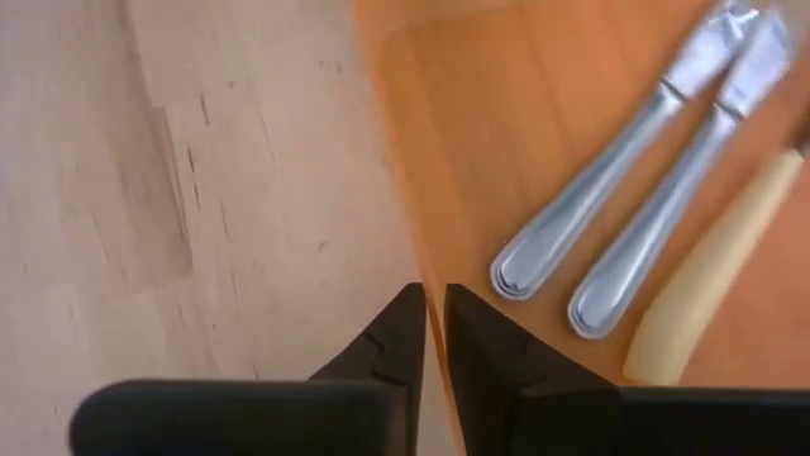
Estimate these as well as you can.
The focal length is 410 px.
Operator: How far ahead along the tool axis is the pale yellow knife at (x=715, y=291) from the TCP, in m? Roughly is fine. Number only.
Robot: 0.04
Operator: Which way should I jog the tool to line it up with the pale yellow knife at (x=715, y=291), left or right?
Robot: right
